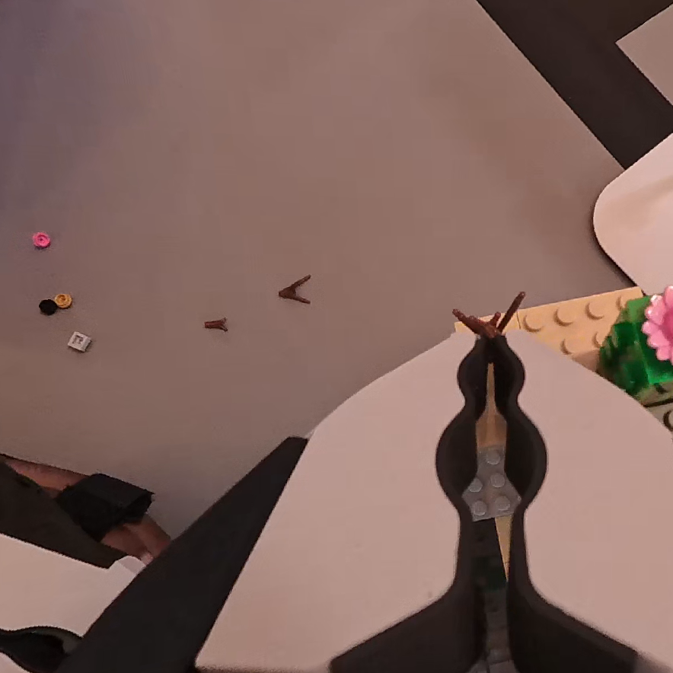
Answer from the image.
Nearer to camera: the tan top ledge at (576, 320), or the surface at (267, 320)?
That's the tan top ledge at (576, 320).
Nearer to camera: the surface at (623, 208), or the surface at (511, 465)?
That's the surface at (511, 465).
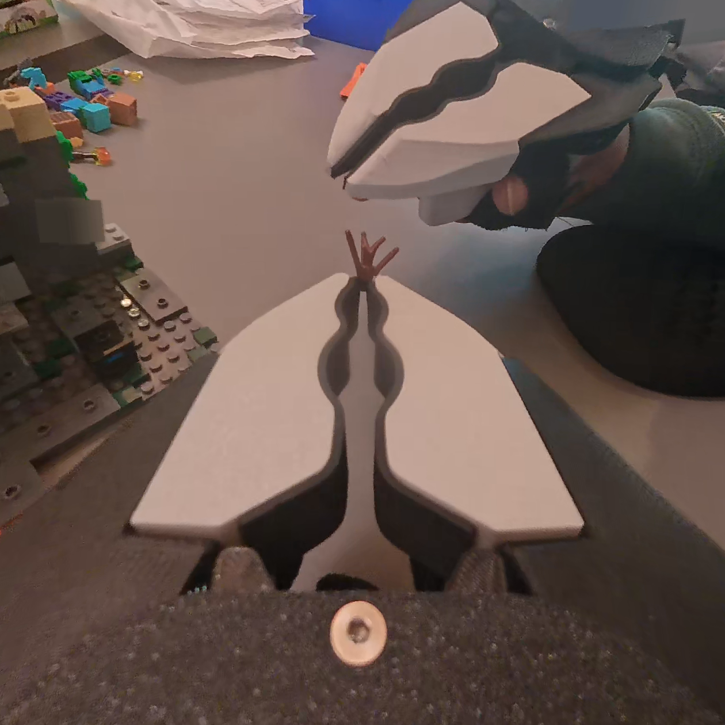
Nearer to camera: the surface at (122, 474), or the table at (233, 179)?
That's the surface at (122, 474).
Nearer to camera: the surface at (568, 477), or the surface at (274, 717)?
That's the surface at (274, 717).
